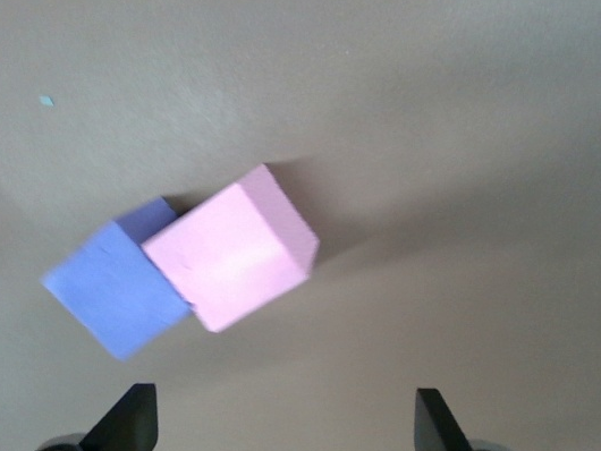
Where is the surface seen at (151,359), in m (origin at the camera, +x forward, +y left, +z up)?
(0.316, 0.108, -0.097)

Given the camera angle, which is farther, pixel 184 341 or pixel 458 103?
pixel 184 341

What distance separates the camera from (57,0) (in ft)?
0.839

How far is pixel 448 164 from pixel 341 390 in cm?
17.1

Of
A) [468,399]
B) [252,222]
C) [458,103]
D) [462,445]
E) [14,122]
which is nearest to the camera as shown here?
[462,445]

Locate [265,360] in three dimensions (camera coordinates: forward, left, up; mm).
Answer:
(307, 24, -96)

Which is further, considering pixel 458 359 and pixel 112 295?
pixel 458 359

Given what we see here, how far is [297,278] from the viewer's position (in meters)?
0.223

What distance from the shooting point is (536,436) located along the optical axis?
0.990 feet

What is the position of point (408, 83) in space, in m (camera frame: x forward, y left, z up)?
(0.248, -0.061, 0.080)

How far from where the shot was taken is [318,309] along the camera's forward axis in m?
0.292

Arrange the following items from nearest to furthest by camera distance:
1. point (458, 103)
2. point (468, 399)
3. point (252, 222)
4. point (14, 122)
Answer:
point (252, 222), point (458, 103), point (14, 122), point (468, 399)

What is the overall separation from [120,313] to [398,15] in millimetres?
221

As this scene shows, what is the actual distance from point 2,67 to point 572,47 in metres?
0.325

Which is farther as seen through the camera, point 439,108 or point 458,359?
point 458,359

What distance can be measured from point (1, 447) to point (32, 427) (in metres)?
0.036

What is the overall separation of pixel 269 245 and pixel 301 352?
0.116 m

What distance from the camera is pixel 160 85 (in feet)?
0.862

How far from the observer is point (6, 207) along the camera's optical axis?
29.4 cm

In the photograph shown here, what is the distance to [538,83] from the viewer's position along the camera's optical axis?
0.791ft

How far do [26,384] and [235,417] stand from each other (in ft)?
0.529

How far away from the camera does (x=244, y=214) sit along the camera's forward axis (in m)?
0.216

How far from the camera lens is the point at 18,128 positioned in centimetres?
27.8
